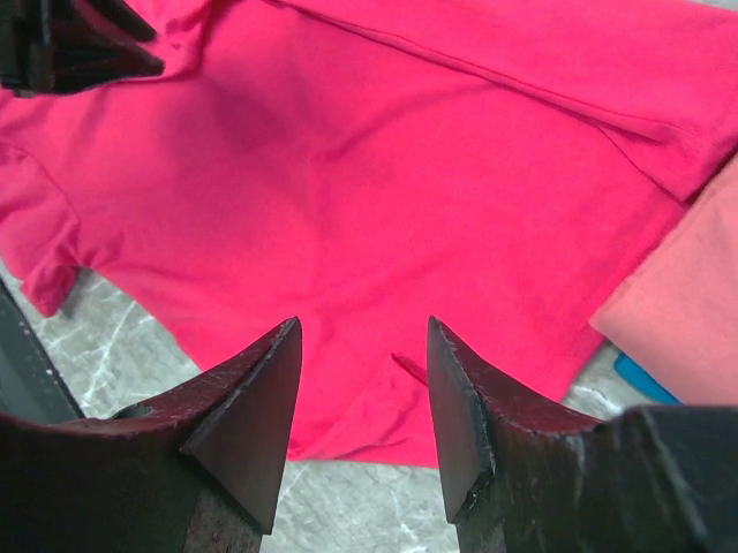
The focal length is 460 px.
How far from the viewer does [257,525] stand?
9.8 cm

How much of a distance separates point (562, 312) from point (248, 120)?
0.267m

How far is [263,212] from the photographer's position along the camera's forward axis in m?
0.339

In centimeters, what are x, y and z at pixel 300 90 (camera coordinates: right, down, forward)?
(-5.8, -13.6, 33.4)

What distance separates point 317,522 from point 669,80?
13.57 inches

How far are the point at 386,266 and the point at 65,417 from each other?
338mm

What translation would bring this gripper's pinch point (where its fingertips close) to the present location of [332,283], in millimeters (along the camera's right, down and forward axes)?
(-26, -12, 163)

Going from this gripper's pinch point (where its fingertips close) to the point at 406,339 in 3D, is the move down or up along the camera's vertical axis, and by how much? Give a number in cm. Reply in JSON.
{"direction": "down", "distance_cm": 2.3}

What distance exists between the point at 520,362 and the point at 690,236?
4.29 inches

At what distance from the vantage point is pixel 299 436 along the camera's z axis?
31.2 centimetres

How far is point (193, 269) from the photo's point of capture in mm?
359

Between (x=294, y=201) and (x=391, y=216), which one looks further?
(x=294, y=201)

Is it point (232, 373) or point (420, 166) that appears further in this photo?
point (420, 166)

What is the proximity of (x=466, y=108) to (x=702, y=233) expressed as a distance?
6.02 inches

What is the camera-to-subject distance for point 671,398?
224 mm

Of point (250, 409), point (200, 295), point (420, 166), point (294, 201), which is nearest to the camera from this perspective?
point (250, 409)

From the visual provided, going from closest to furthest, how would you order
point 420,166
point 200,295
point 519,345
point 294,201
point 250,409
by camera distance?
point 250,409 → point 519,345 → point 420,166 → point 294,201 → point 200,295

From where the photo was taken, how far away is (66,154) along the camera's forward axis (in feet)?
1.400

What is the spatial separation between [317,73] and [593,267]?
9.12 inches

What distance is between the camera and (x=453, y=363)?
0.103 metres

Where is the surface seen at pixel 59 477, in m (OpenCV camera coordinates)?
(-0.031, 0.020, 0.043)

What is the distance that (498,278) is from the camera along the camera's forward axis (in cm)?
27.3

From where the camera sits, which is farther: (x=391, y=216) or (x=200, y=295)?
(x=200, y=295)

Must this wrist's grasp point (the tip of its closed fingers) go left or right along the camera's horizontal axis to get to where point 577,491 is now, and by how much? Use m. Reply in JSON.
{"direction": "right", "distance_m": 0.025}

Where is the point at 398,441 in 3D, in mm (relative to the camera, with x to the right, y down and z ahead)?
(13, 105, 284)

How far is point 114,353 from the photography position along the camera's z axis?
392 millimetres

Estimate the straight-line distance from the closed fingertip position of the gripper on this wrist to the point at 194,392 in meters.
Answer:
0.069
